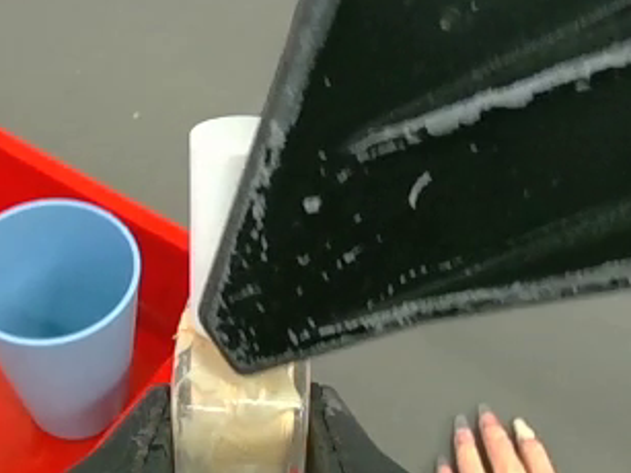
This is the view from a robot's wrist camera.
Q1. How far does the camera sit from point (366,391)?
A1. 50.6 centimeters

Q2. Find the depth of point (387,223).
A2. 9.4 centimeters

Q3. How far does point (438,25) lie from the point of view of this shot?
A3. 8.4 centimeters

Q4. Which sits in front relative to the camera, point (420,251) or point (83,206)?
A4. Point (420,251)

